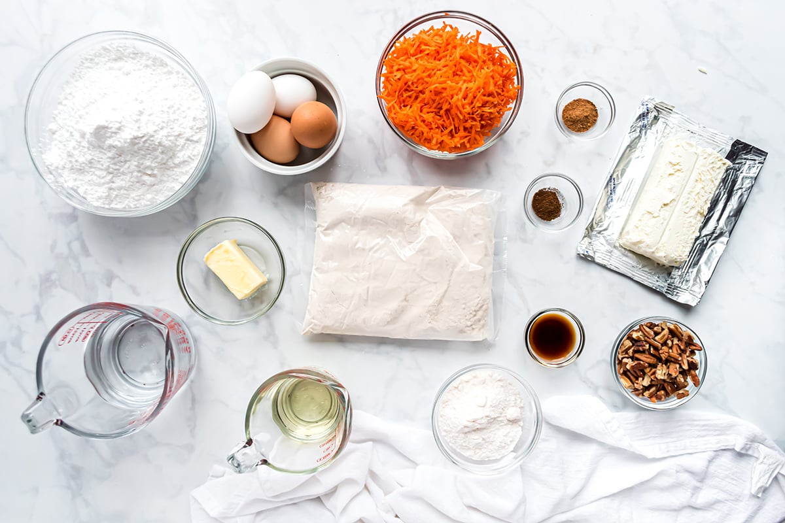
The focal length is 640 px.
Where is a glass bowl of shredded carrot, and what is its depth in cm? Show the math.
Pixel: (450, 85)
Endpoints: (413, 20), (484, 149)
Apparent size = sqrt((484 - 413)**2 + (149 - 20)**2) = 147 px
True size ~ 13.2 cm
Depth = focal length * true size / apparent size = 640 * 13.2 / 147 = 57.5 cm
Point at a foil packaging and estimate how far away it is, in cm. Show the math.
Pixel: (633, 178)
Endpoints: (640, 282), (698, 125)
Apparent size = sqrt((698 - 640)**2 + (282 - 125)**2) = 167 px
True size ~ 16.6 cm
Depth = focal length * true size / apparent size = 640 * 16.6 / 167 = 63.6 cm
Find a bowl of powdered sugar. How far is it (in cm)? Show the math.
Pixel: (120, 125)
Endpoints: (34, 84), (207, 165)
Apparent size = sqrt((207 - 34)**2 + (165 - 84)**2) = 191 px
True size ~ 17.5 cm
Depth = focal length * true size / apparent size = 640 * 17.5 / 191 = 58.6 cm
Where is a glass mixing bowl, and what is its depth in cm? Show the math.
Pixel: (50, 102)
Endpoints: (27, 102), (214, 133)
Apparent size = sqrt((214 - 27)**2 + (133 - 102)**2) = 190 px
True size ~ 18.1 cm
Depth = focal length * true size / apparent size = 640 * 18.1 / 190 = 61.0 cm
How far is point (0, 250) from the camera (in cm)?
64.5
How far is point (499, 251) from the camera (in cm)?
63.4
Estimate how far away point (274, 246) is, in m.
0.620
